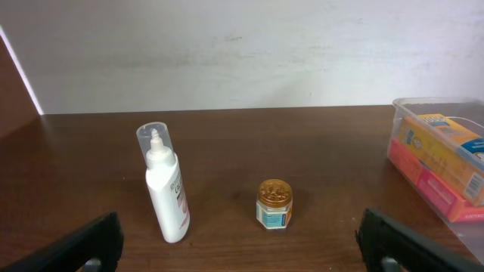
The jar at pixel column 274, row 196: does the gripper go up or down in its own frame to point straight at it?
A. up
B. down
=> B. down
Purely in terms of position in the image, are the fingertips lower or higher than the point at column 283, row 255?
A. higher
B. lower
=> A. higher
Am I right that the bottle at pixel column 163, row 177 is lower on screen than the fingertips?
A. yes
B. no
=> B. no
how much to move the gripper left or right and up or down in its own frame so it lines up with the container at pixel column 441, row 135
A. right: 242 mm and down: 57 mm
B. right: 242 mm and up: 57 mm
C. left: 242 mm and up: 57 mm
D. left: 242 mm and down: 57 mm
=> A. right: 242 mm and down: 57 mm
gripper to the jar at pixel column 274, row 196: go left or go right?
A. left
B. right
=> B. right
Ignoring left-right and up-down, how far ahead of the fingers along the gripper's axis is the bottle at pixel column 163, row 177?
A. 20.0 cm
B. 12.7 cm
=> B. 12.7 cm
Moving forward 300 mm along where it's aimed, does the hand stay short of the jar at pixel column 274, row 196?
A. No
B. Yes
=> A. No
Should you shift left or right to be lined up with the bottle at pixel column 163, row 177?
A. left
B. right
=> A. left
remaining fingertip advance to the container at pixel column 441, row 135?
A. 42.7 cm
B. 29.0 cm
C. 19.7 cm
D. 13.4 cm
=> C. 19.7 cm
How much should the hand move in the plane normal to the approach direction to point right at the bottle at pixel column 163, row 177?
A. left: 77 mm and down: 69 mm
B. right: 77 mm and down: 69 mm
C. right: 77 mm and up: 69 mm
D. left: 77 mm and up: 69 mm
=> A. left: 77 mm and down: 69 mm
